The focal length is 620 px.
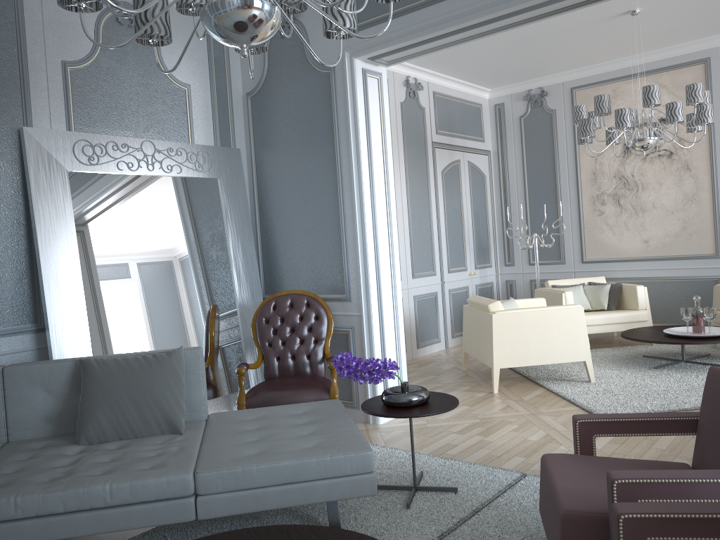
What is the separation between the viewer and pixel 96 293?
131 inches

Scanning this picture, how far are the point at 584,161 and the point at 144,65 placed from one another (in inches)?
179

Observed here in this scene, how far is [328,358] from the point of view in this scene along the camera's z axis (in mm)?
3683

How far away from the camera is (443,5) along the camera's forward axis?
3.28 metres

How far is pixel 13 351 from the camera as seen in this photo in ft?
10.2

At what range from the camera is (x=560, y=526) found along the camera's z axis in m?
1.59

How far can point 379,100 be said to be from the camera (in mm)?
3871

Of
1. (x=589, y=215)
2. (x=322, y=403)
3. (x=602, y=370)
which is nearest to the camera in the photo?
(x=322, y=403)

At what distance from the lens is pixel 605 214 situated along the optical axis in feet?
20.9

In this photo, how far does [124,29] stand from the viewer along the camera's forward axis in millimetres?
3661

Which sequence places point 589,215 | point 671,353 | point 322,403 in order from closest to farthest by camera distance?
point 322,403
point 671,353
point 589,215

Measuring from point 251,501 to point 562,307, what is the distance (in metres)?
2.98

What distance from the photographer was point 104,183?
3.46 meters

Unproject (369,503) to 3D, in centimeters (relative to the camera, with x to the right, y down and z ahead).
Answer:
(4, 100, 256)

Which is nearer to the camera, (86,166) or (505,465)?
(505,465)

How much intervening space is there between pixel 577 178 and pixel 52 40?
506cm

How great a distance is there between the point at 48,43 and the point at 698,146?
17.7ft

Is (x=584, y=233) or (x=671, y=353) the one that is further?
(x=584, y=233)

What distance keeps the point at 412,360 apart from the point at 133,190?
122 inches

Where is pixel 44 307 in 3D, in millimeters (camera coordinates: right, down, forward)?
(-1572, 242, 3109)

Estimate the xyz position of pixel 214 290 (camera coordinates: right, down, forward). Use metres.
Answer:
(-0.91, 0.19, 3.91)

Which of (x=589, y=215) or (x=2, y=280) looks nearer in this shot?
(x=2, y=280)

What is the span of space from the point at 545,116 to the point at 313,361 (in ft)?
14.2
